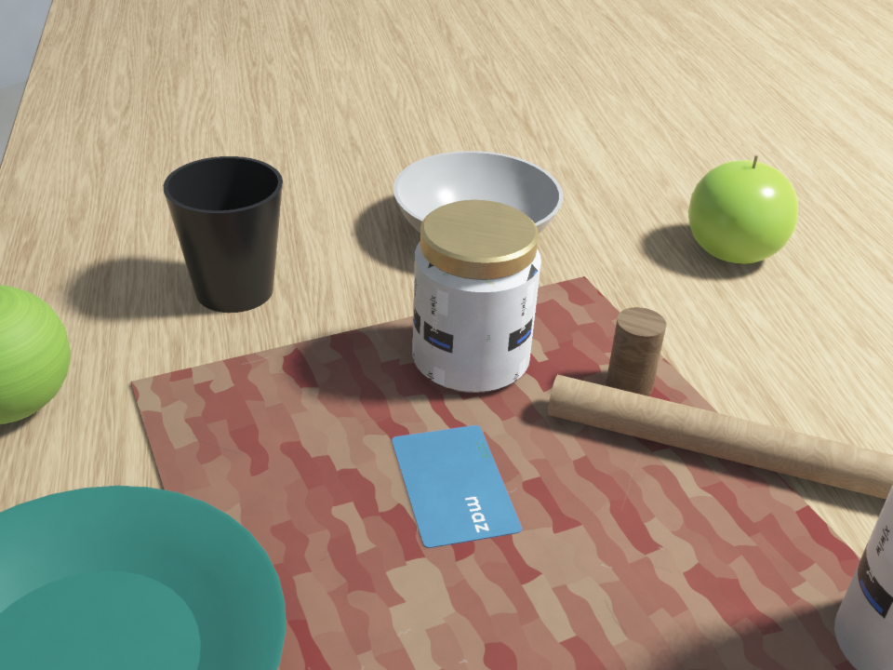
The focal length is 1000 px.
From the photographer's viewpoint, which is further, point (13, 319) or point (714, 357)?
point (714, 357)

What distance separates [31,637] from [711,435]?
14.54 inches

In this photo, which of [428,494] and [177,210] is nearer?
[428,494]

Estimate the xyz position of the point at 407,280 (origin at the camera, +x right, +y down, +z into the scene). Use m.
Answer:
(-0.028, -0.039, 0.726)

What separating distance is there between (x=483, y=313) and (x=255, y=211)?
16.6 centimetres

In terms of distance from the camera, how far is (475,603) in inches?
19.59

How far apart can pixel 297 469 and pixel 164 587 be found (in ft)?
0.34

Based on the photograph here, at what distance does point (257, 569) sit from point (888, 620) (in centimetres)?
29.1

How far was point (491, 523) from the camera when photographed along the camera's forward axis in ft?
1.77

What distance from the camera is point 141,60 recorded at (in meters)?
1.02

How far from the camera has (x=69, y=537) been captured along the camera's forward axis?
0.51m

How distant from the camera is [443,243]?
57.5cm

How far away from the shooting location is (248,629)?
462mm

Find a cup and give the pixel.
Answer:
(227, 238)

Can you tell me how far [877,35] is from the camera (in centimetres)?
116.8

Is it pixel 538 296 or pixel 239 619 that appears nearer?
pixel 239 619

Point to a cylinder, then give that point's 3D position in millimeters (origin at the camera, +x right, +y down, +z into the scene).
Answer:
(636,350), at (114, 9, 603)

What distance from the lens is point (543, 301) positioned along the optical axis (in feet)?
2.32

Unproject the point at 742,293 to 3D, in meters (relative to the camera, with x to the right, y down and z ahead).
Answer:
(0.215, -0.030, 0.730)
